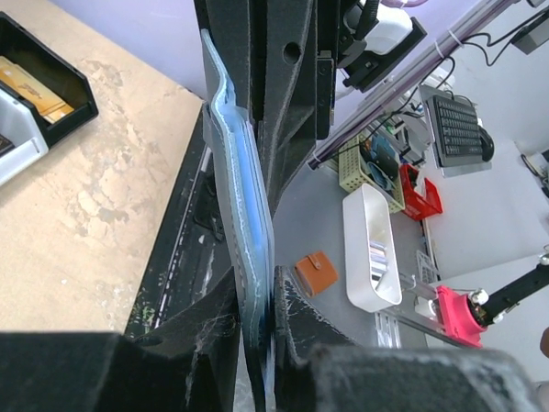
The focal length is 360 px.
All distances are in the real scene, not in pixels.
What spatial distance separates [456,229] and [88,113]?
10.057 ft

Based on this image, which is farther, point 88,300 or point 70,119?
point 70,119

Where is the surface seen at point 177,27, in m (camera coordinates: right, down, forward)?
(-0.209, -0.385, 0.779)

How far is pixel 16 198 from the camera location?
0.493 metres

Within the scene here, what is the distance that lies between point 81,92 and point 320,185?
603mm

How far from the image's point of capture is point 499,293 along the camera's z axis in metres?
0.924

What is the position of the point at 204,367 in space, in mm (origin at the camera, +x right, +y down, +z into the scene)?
(-12, 28, 61)

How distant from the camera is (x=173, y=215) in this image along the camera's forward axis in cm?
64.3

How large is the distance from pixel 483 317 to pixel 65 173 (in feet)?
3.450

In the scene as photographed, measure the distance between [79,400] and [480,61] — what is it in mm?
2802

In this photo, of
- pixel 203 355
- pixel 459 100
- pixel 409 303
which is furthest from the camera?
pixel 409 303

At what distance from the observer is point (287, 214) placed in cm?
82.9

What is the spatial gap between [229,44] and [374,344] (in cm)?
15.7

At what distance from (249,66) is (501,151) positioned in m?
3.377

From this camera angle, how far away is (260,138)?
6.49 inches

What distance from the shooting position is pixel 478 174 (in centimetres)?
303.2

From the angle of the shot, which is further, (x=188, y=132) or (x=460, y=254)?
(x=460, y=254)

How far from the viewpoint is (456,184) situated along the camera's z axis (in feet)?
10.479

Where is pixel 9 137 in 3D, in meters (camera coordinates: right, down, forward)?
(-0.381, -0.099, 0.516)

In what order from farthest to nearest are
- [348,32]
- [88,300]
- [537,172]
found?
[537,172] > [88,300] > [348,32]

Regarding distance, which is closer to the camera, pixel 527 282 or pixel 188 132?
pixel 188 132

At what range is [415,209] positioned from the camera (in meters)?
3.183

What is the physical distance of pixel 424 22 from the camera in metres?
0.726
